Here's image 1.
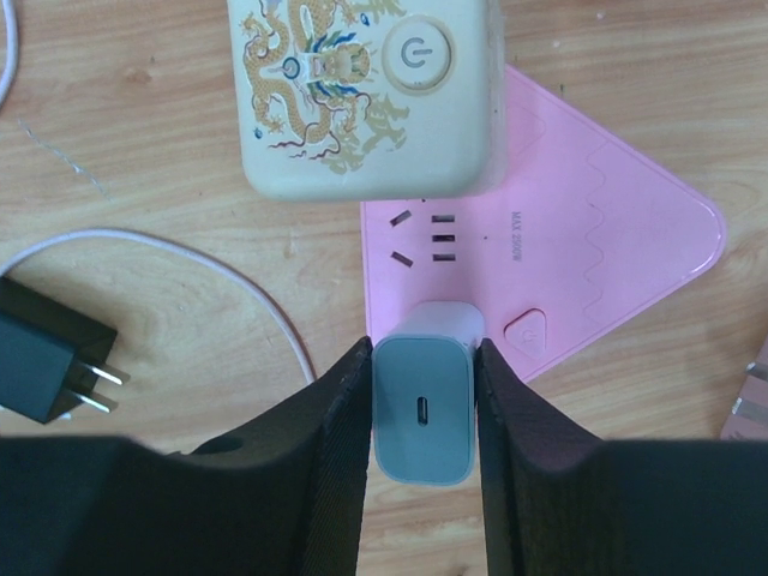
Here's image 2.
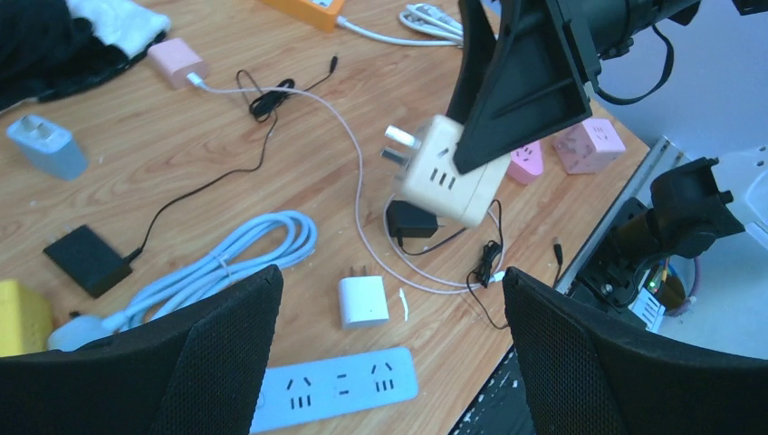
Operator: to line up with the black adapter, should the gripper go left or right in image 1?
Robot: left
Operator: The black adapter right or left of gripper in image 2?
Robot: left
